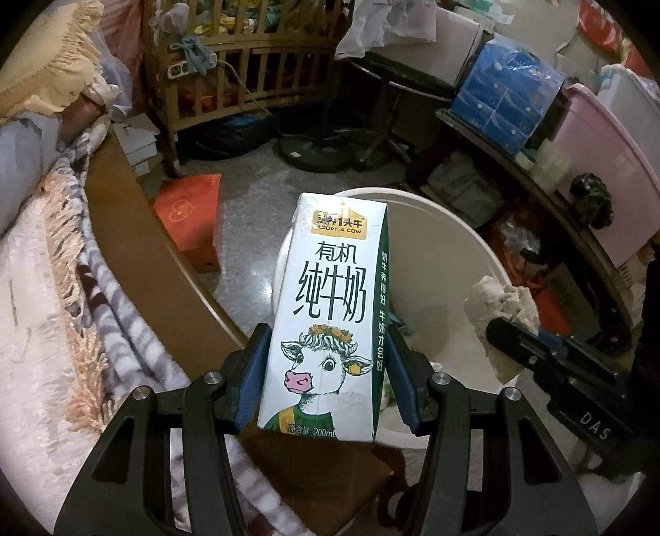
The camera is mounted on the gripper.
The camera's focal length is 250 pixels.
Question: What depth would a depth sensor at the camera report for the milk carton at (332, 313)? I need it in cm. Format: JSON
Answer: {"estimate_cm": 10.2}

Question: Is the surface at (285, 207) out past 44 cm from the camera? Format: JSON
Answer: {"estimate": true}

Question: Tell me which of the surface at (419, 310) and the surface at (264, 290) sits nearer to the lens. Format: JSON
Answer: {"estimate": "surface at (419, 310)"}

